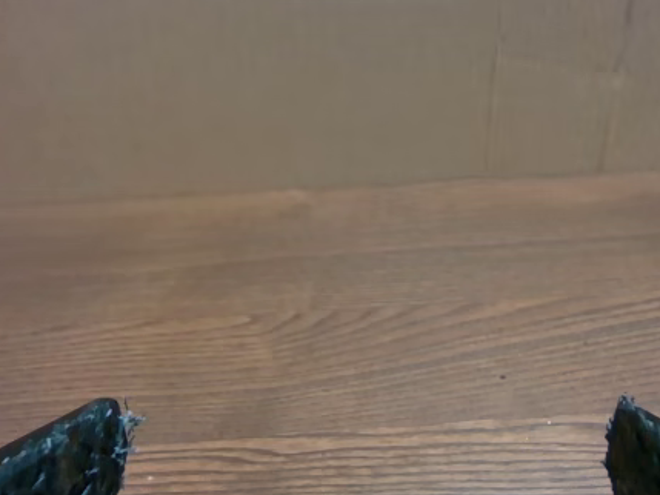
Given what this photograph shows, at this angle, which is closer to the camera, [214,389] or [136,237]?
[214,389]

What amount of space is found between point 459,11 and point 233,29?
0.244m

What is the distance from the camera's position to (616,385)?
306 millimetres

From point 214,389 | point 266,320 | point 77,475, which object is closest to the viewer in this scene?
point 77,475

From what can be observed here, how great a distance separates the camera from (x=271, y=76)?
0.570 metres

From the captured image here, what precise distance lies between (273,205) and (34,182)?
0.302 metres

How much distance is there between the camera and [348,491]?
26.6 centimetres

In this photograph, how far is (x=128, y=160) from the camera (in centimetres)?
62.4

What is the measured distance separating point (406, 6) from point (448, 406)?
42.0 cm

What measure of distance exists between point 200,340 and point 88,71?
1.204 feet

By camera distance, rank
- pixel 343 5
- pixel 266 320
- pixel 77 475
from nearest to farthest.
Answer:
pixel 77 475 < pixel 266 320 < pixel 343 5

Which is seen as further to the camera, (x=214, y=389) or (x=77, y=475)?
(x=214, y=389)

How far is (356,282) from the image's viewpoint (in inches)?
17.28

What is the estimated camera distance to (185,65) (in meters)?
0.568

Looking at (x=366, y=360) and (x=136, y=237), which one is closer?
(x=366, y=360)

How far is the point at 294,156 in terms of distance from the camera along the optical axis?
0.612 meters

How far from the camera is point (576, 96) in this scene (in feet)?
1.845

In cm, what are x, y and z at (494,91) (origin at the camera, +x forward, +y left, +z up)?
(56.4, -19.1, 18.1)

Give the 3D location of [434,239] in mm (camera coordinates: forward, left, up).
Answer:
(492, -105, 8)

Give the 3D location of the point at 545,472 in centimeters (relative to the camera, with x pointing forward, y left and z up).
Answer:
(26.1, -11.7, -12.3)

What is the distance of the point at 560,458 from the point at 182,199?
0.508 meters

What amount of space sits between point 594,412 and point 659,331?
0.344ft

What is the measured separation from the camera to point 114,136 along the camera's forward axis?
24.04 inches
